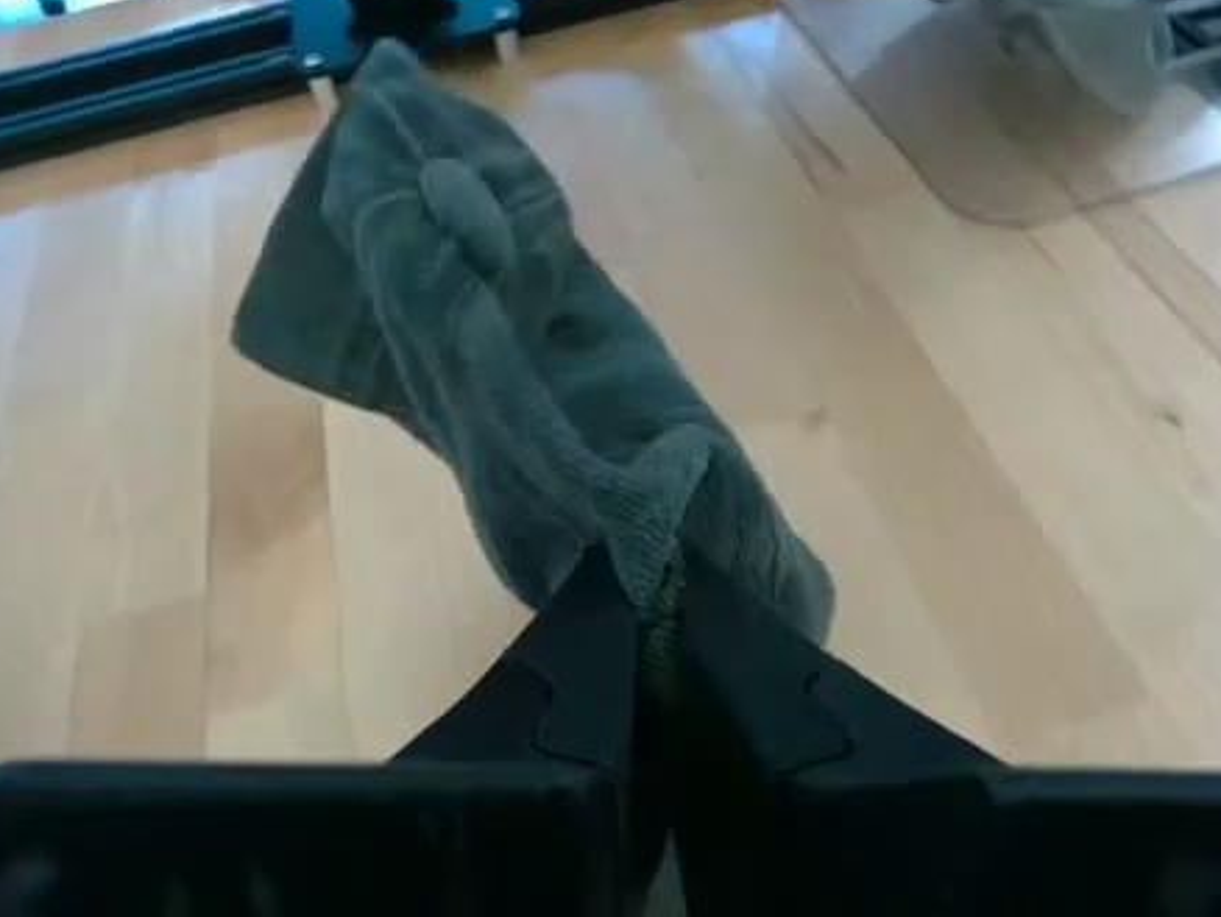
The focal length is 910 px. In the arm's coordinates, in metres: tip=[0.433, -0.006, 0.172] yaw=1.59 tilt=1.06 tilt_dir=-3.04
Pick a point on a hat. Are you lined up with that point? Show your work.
Hat: pixel (623, 550)
Spot straight below the gripper: (643, 581)
Error right in the picture ≈ -0.001 m
Error up in the picture ≈ -0.004 m
Picture right, in the arm's axes = (cos(yaw), sin(yaw)) = (cos(1.59), sin(1.59)) = (-0.019, 1.000)
Picture up, in the arm's axes = (-sin(yaw), cos(yaw)) = (-1.000, -0.019)
Move = error right · picture right + error up · picture up = -0.001 · (-0.019, 1.000) + (-0.004) · (-1.000, -0.019) = (0.004, -0.001) m
New position = tip + move = (0.433, -0.006) + (0.004, -0.001) = (0.437, -0.007) m
Distance to move = √(0.004² + (-0.001)²) = 0.004 m
Lined up (within 0.02 m)? 0.004 < 0.02, so yes
